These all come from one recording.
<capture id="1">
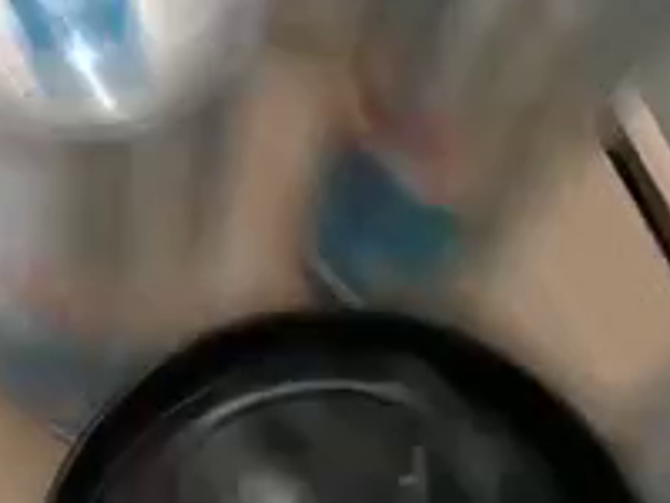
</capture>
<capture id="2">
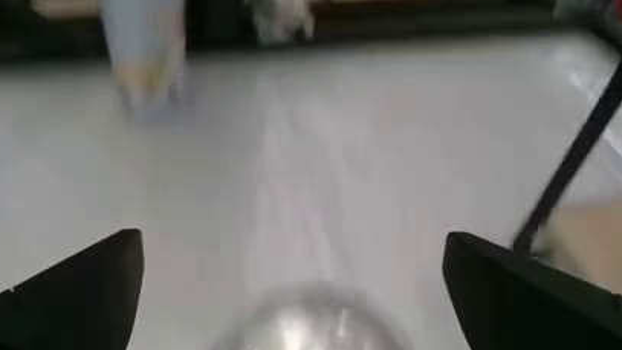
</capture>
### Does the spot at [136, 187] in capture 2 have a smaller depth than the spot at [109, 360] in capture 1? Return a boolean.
false

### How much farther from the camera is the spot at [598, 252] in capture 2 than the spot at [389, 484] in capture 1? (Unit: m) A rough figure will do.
0.17

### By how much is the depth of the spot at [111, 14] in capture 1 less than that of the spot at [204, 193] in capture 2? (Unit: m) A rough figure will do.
0.20

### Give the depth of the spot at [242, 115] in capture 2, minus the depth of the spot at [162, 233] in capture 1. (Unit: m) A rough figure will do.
0.22

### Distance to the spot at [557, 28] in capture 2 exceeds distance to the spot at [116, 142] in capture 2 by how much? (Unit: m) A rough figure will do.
0.15

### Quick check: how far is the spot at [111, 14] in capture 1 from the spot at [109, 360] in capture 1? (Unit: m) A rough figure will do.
0.09

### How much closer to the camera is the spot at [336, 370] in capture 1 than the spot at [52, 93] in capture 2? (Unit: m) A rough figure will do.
0.29

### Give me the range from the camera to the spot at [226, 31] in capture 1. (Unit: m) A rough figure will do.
0.13

